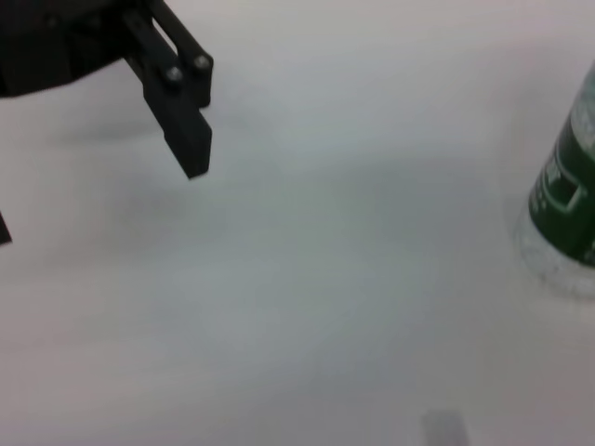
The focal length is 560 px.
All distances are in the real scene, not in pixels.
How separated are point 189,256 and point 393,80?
168 millimetres

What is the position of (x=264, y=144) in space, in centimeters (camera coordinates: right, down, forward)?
(-2.2, -4.5, 31.8)

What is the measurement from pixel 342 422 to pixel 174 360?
7.7 cm

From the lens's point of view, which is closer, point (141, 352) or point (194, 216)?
point (141, 352)

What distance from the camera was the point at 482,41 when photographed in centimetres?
36.5

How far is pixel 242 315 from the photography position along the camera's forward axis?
0.257m

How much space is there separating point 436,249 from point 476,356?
0.182 feet

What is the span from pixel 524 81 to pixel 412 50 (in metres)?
0.071

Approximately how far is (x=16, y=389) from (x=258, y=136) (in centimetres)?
17.5

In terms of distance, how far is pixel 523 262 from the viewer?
0.269 metres

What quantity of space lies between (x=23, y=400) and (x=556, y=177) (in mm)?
235

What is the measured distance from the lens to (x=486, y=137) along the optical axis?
1.039ft

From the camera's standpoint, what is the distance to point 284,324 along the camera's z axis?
0.254 metres

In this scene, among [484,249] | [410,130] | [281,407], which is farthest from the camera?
[410,130]

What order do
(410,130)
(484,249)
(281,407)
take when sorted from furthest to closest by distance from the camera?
(410,130)
(484,249)
(281,407)

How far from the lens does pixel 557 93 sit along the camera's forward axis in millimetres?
336

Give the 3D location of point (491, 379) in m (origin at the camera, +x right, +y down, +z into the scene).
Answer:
(0.078, 0.065, 0.237)

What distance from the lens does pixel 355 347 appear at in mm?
247

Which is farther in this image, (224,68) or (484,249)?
(224,68)

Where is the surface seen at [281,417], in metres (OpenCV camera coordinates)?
(-0.009, 0.079, 0.230)

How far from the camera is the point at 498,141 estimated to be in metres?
0.315

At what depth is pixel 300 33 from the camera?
1.229 feet

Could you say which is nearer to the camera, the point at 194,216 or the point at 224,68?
the point at 194,216
